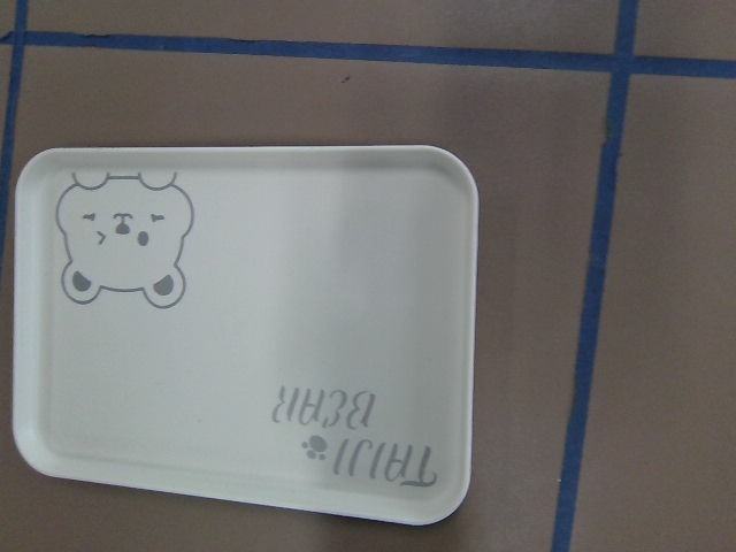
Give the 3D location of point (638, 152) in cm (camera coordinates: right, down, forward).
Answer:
(15.2, -6.9, 30.0)

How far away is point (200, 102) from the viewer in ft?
1.142

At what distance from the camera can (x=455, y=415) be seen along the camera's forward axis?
317mm

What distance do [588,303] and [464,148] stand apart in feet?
0.378

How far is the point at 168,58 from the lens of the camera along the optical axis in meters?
0.352

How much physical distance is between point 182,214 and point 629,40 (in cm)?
29.0

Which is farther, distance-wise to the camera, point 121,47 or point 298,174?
point 121,47

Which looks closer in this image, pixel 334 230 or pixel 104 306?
pixel 334 230

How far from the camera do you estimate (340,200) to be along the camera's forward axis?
12.98 inches

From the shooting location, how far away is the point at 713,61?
293 millimetres

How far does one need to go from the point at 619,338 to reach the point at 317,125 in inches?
8.64

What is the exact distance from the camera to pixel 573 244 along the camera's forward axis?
306 mm

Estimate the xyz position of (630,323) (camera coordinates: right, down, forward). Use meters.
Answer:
(0.148, 0.028, 0.301)

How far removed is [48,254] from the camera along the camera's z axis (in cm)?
36.7

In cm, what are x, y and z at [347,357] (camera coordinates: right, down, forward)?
(-1.3, 5.1, 33.0)

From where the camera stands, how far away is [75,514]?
1.200 ft

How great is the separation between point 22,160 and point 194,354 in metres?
0.188

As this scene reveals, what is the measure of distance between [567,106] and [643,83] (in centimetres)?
4.2

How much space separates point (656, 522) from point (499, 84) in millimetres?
266

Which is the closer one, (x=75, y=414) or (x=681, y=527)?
(x=681, y=527)

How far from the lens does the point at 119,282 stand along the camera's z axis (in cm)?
35.8
